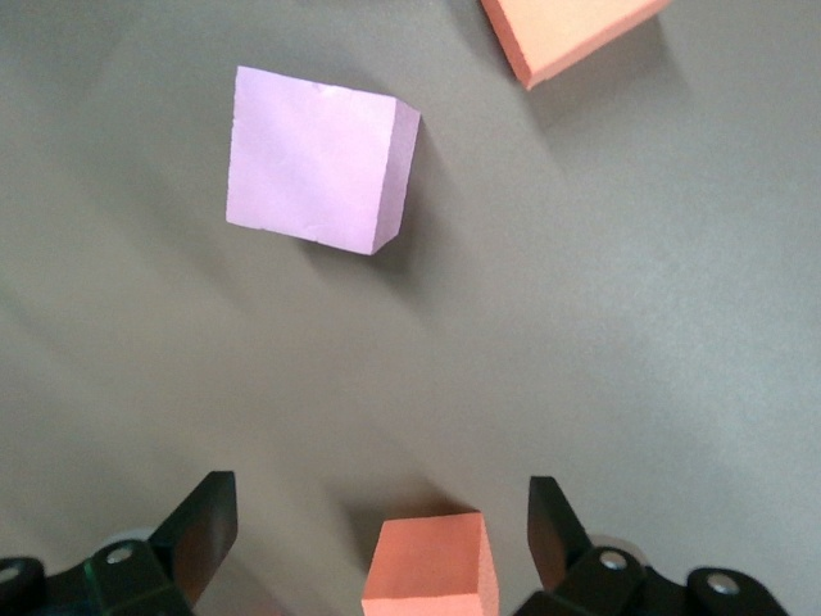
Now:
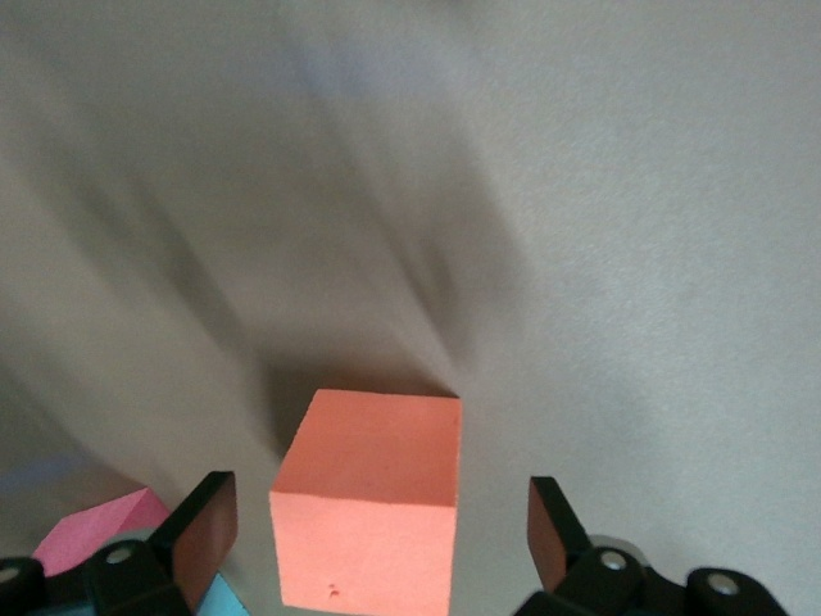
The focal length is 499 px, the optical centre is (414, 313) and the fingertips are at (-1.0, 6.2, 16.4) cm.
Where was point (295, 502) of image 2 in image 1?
[378, 604]
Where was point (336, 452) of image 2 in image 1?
[400, 566]
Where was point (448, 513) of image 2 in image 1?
[474, 599]
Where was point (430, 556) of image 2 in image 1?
out of view
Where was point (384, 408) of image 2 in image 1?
[429, 528]
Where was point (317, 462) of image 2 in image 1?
[389, 575]
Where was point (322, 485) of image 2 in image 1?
[393, 591]
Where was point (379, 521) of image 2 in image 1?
[430, 611]
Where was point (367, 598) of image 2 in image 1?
out of view
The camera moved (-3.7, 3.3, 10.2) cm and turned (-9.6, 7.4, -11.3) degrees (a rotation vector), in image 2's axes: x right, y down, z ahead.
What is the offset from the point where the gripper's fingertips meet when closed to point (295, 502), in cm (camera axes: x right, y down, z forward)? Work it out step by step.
Match in image 1: (378, 604)
Lens distortion: small, but there's too little parallax to triangulate reliably
Depth ~ 15.9 cm
Right of the camera = (x - centre x) * depth / focal length = (295 - 414) * 15.9 / 499 = -3.8 cm
Down from the camera = (y - centre y) * depth / focal length = (502 - 313) * 15.9 / 499 = 6.0 cm
Offset = (right, down, depth) - fingertips = (-3.8, 6.0, 15.9) - (-1.0, 6.2, 16.4) = (-2.8, -0.2, -0.5) cm
Between the fingers? maybe
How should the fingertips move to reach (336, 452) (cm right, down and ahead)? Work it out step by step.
Match in image 1: (400, 566)
Lens distortion: small
With the camera's turn undone = (400, 566) rotated by (9.6, -7.4, 11.3) degrees = (299, 459)
Shift in x = 299 - 336 = -37 px
Pixels from centre = 299 - 414 = -115 px
Depth = (focal length * move right - pixels from centre * move ahead) / shift = (499 * (-3.7) - (-115) * 10.2) / (-37) = (-1846.3 - (-1173)) / (-37) = -673.3 / (-37) = 18.2 cm
Right of the camera = (x - centre x) * depth / focal length = (336 - 414) * 18.2 / 499 = -2.8 cm
Down from the camera = (y - centre y) * depth / focal length = (452 - 313) * 18.2 / 499 = 5.1 cm
Offset = (right, down, depth) - fingertips = (-2.8, 5.1, 18.2) - (-1.0, 6.2, 16.4) = (-1.8, -1.1, 1.8) cm
Between the fingers? no
